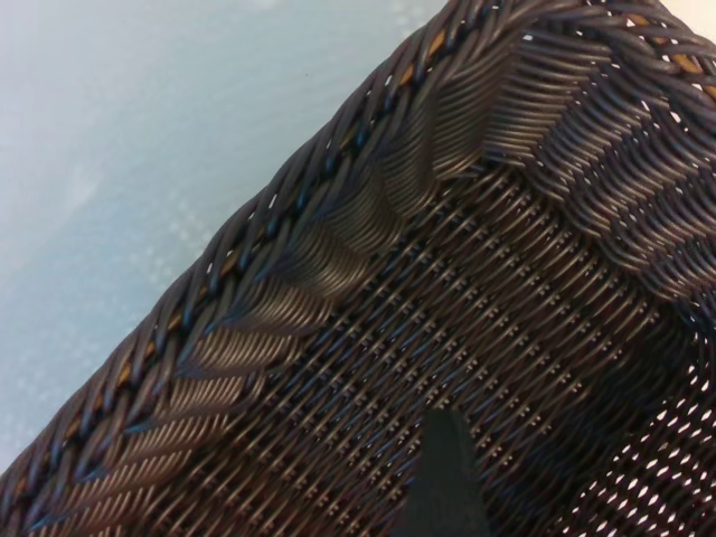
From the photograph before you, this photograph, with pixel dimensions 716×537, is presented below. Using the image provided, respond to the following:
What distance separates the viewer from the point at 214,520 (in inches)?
11.34

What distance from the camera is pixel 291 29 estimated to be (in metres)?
0.298

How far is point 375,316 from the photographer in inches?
11.40

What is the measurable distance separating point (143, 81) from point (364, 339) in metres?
0.172

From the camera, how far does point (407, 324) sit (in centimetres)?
29.1

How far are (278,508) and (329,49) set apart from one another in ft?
0.770

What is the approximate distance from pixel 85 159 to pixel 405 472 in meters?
0.228

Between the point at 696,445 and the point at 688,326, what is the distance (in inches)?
2.38

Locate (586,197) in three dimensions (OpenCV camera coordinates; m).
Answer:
(0.108, -0.027, 0.283)

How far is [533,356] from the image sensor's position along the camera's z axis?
298 mm

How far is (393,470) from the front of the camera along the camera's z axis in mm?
295

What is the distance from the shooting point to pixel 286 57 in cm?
29.8

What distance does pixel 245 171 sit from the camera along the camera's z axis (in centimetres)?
30.1

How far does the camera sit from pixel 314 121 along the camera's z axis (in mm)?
301

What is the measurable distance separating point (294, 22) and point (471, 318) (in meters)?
0.176

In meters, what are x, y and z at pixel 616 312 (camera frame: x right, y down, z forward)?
(0.130, 0.030, 0.299)

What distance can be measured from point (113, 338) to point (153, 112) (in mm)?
119

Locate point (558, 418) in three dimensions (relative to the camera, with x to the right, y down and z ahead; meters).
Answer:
(0.100, 0.085, 0.300)
